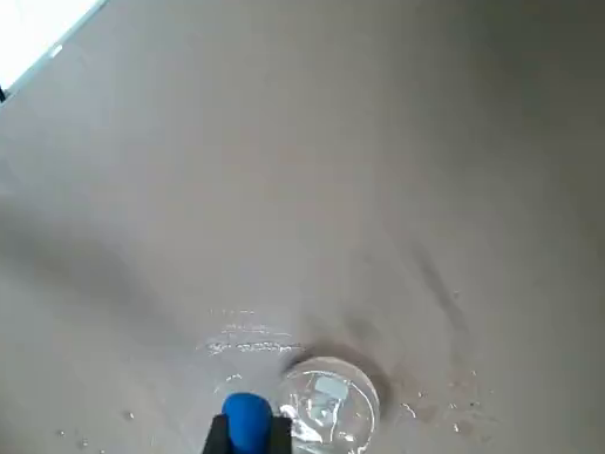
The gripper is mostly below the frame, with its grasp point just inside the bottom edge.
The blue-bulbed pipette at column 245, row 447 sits 21 mm from the gripper's fingertips.
